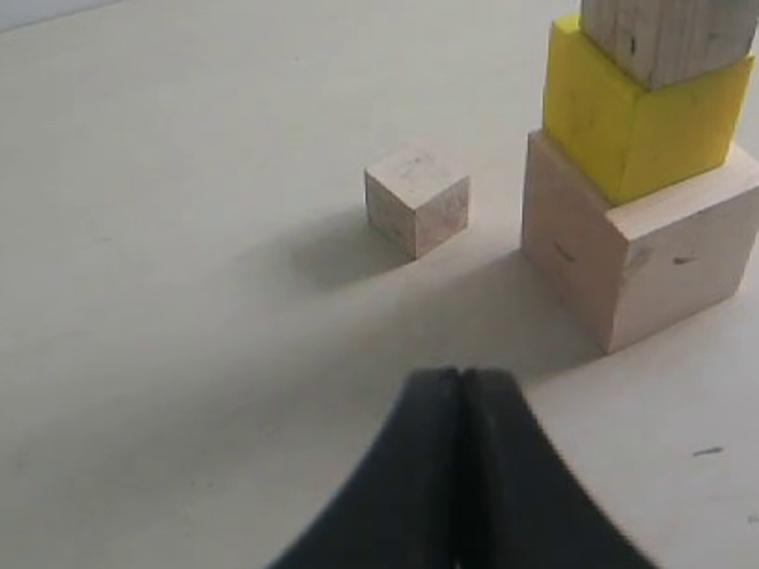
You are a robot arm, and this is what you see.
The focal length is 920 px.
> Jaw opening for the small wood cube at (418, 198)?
57 mm.
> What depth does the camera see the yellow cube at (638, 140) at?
367 mm.
